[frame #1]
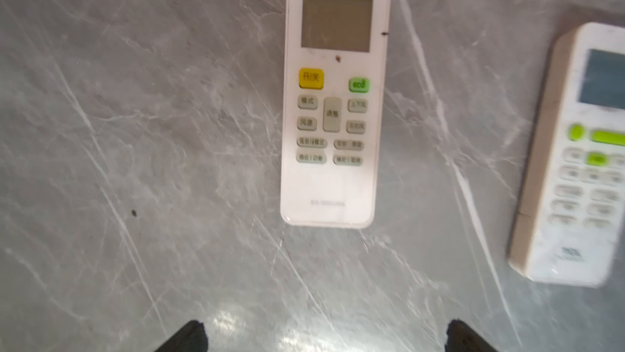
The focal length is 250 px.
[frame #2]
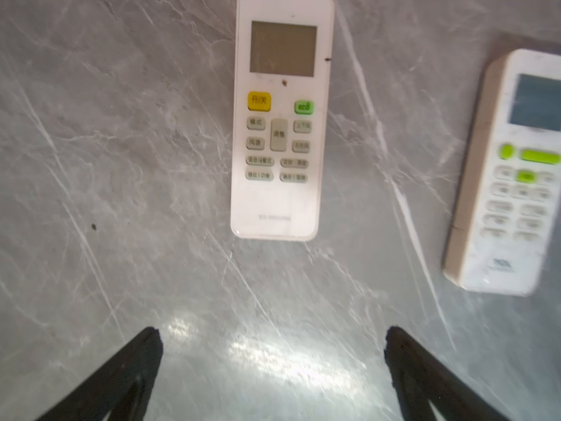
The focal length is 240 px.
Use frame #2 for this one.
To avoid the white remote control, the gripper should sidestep left.
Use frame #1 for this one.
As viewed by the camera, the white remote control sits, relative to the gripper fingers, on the right.
